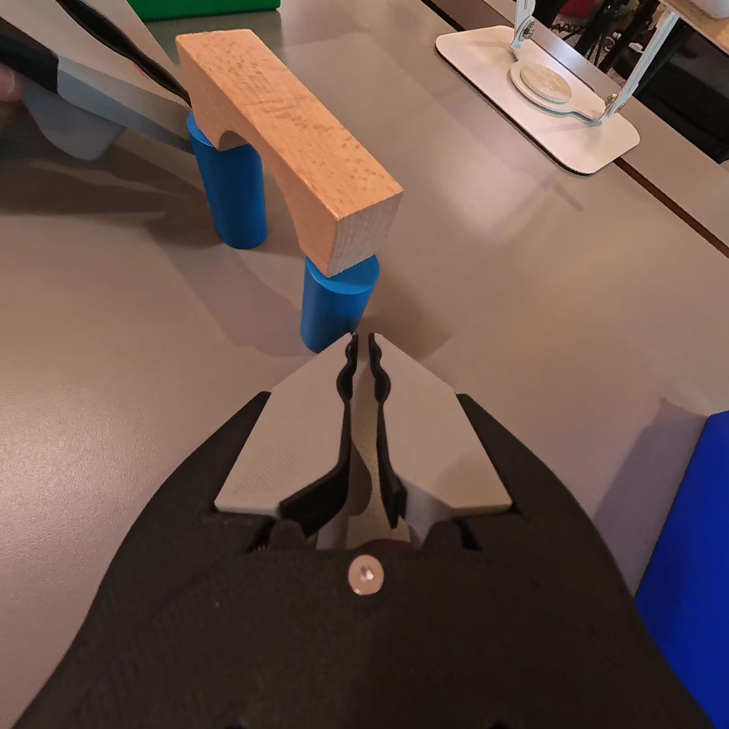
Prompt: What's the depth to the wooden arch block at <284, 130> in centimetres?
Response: It's 9.8 cm away.

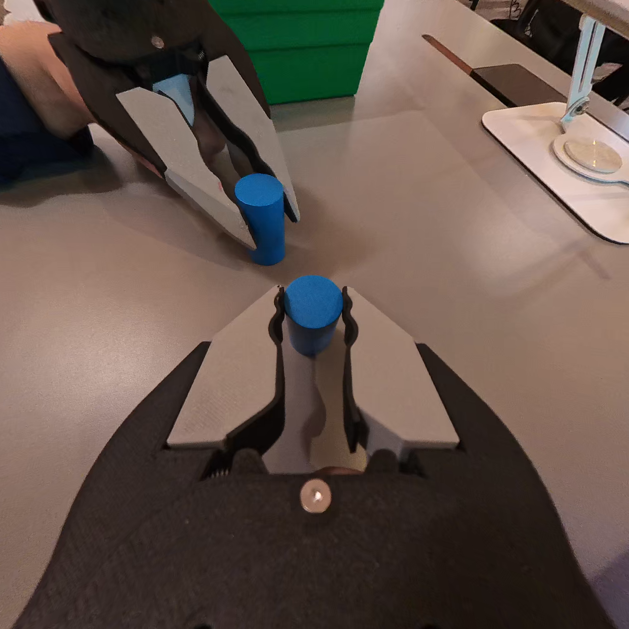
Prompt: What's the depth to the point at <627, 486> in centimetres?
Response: It's 16.1 cm away.

